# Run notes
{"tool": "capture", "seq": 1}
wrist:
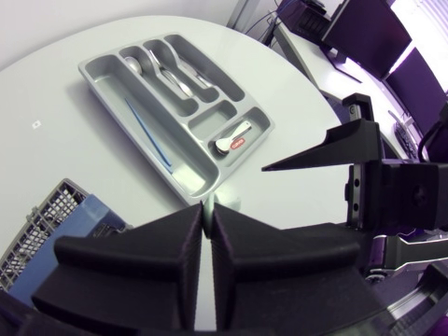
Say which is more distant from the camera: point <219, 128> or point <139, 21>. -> Point <139, 21>
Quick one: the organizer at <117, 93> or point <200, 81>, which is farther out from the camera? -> Point <200, 81>
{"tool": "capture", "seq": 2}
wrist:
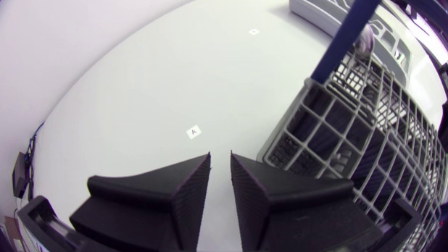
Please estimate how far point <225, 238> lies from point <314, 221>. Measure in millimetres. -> Approximately 172 mm
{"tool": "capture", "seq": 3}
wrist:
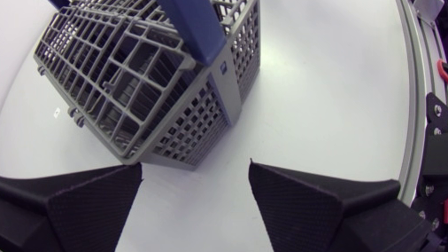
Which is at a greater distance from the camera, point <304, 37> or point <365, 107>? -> Point <304, 37>
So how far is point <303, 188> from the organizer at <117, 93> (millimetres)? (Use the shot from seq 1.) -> Approximately 463 mm
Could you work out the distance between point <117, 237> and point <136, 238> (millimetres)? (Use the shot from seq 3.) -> Approximately 150 mm
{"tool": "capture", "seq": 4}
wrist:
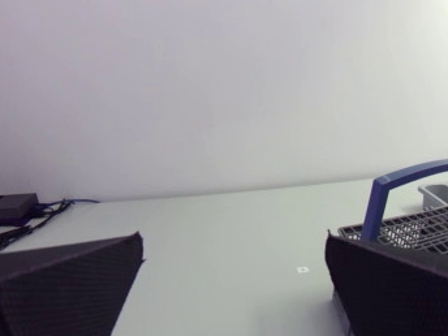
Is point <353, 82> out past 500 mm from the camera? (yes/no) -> Yes
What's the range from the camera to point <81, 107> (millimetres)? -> Approximately 726 mm
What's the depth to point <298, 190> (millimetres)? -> Approximately 775 mm
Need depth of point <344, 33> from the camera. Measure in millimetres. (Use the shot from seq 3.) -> Approximately 223 mm
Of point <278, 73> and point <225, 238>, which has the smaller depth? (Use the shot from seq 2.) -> Point <225, 238>
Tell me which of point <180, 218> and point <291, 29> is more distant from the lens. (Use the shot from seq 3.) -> Point <291, 29>
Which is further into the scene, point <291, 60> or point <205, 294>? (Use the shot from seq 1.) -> Point <291, 60>
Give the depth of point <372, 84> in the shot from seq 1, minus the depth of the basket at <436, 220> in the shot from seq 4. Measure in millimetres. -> 966 mm
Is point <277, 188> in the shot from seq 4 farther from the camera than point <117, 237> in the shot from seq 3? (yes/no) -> Yes
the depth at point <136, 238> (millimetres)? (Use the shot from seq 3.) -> Approximately 191 mm
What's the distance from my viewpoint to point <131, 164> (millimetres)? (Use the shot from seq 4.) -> Approximately 782 mm
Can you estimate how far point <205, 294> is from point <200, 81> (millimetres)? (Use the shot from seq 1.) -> Approximately 452 mm
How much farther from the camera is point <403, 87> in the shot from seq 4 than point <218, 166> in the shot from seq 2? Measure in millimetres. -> 548 mm
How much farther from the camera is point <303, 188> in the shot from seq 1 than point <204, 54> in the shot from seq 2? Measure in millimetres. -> 190 mm
